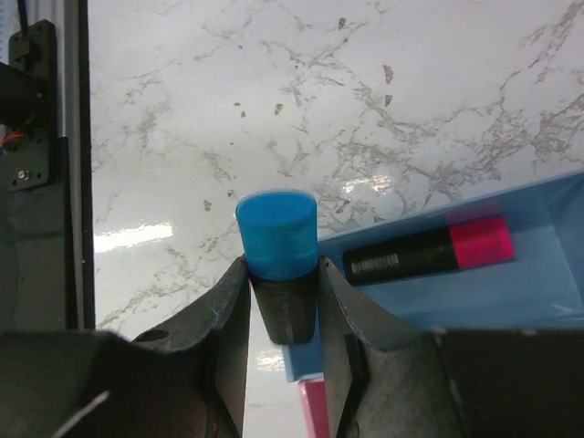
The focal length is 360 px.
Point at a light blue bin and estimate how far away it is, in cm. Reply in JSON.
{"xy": [536, 289], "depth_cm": 22.0}
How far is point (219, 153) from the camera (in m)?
0.32
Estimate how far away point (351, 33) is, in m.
0.29
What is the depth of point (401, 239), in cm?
23.8
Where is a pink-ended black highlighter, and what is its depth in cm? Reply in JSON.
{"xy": [475, 244], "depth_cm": 22.0}
